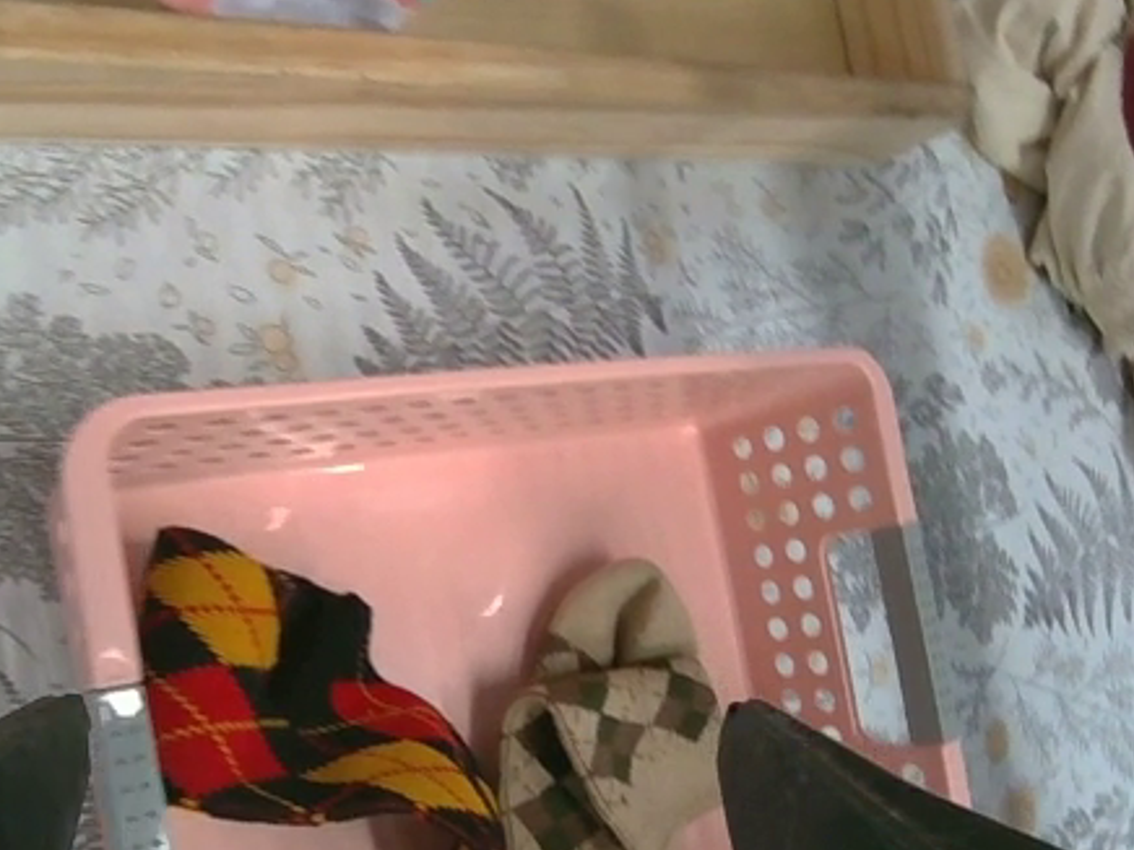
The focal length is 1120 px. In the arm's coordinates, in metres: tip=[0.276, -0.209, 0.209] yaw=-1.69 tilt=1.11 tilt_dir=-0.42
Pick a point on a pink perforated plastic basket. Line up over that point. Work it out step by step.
Pink perforated plastic basket: pixel (443, 492)
Spot straight below the gripper: (141, 730)
Gap right in the picture ≈ 0.128 m
Gap up in the picture ≈ 0.086 m
Picture right, in the arm's axes = (cos(yaw), sin(yaw)) = (cos(-1.69), sin(-1.69)) = (-0.119, -0.993)
Picture up, in the arm's axes = (-sin(yaw), cos(yaw)) = (0.993, -0.119)
Move = gap right · picture right + gap up · picture up = 0.128 · (-0.119, -0.993) + 0.086 · (0.993, -0.119) = (0.070, -0.137) m
Target = tip + move = (0.276, -0.209) + (0.070, -0.137) = (0.346, -0.346) m
Distance to move = √(0.070² + (-0.137)²) = 0.154 m
Already lined up (within 0.02 m)? 0.154 ≥ 0.02, so no
